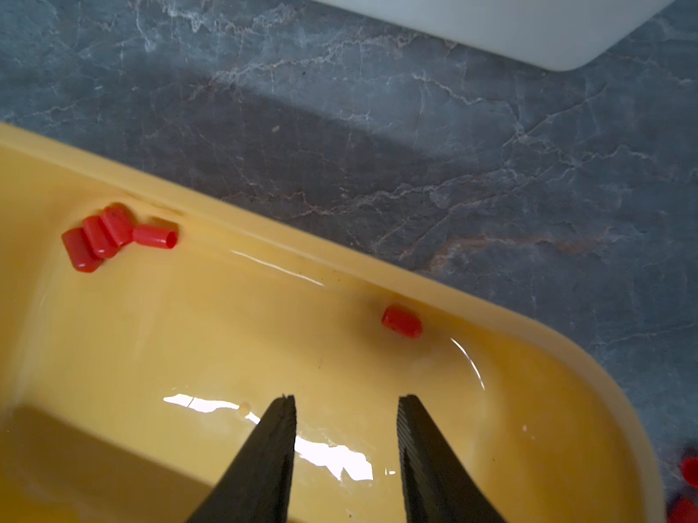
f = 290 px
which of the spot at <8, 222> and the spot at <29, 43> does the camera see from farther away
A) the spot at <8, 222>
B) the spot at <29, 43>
B) the spot at <29, 43>
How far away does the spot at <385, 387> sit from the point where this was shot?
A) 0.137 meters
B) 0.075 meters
A) 0.137 meters
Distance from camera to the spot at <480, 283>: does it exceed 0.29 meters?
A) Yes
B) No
B) No
